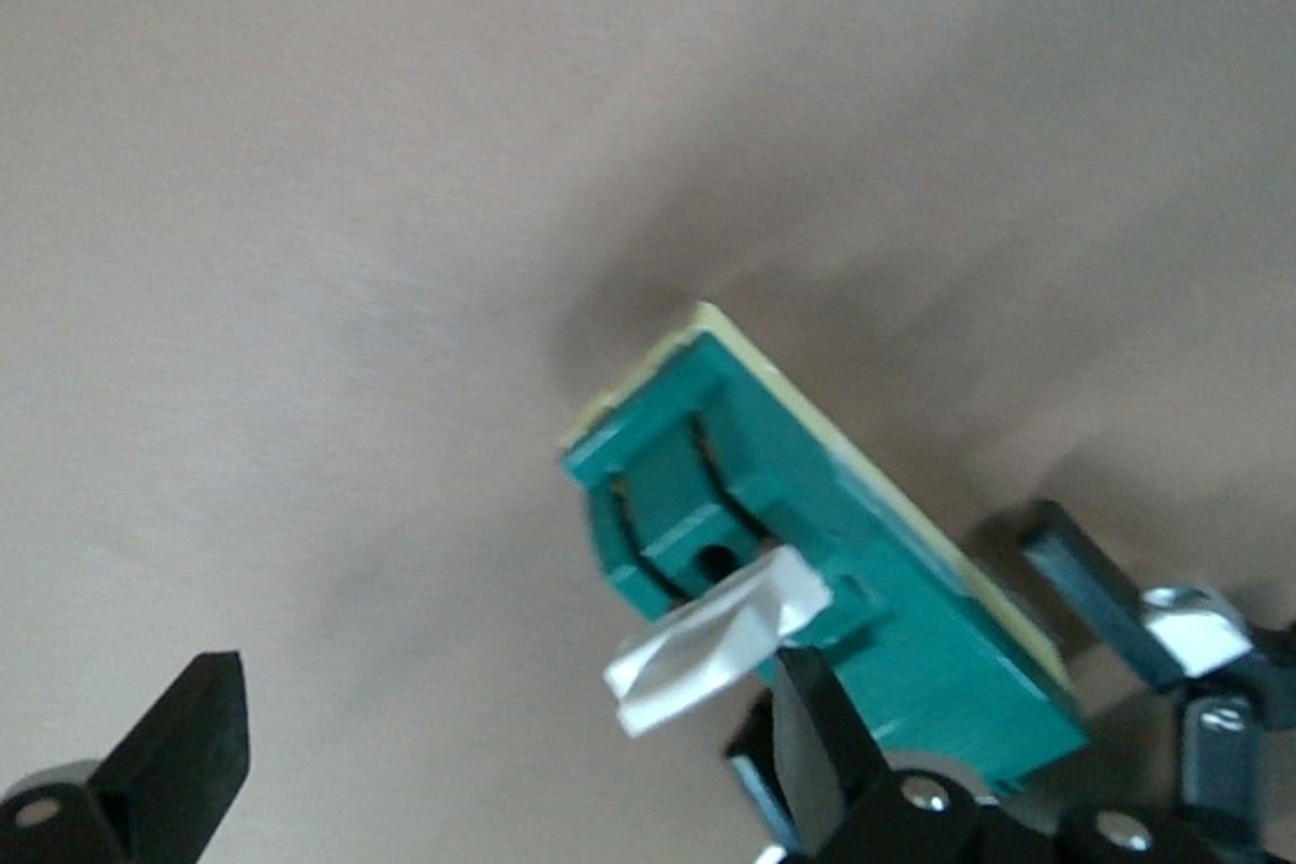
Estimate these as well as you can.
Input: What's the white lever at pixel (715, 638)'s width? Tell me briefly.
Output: That'd be about 0.6 inches.
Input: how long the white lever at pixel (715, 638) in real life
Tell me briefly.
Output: I'd guess 1.7 inches.
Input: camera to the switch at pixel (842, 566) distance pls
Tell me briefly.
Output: Roughly 6.5 inches.
